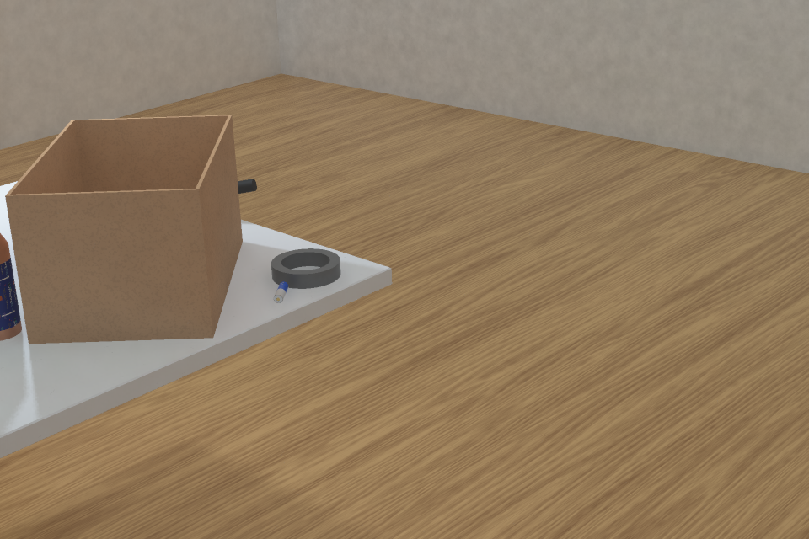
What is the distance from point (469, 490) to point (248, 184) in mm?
1027

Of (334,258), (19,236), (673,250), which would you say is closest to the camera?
(19,236)

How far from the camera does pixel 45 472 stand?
299.5cm

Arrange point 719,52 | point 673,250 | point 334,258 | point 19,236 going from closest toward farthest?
point 19,236, point 334,258, point 673,250, point 719,52

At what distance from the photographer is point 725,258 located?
410.3 cm

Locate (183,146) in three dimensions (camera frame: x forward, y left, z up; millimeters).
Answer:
(2055, 361, 201)

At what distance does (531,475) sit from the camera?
291.5 centimetres

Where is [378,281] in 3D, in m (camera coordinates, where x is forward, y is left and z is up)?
(1.982, 0.040, -0.019)

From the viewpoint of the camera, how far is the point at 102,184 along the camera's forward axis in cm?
207.8

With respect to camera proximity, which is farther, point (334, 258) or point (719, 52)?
point (719, 52)

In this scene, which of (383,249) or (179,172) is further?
(383,249)

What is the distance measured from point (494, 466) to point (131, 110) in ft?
11.920

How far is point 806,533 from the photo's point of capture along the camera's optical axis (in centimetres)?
266.7

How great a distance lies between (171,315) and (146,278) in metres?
0.064

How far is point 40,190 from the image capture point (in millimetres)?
1835

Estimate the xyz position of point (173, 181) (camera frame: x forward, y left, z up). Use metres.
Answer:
(2.078, 0.381, 0.145)

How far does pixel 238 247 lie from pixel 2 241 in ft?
1.400

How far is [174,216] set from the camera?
170.3 centimetres

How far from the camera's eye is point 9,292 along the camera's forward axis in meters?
1.776

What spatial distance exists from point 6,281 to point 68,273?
10.3 centimetres

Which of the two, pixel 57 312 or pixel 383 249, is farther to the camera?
pixel 383 249

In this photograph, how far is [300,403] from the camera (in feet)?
10.736

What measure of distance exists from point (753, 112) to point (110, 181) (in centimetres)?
346.4
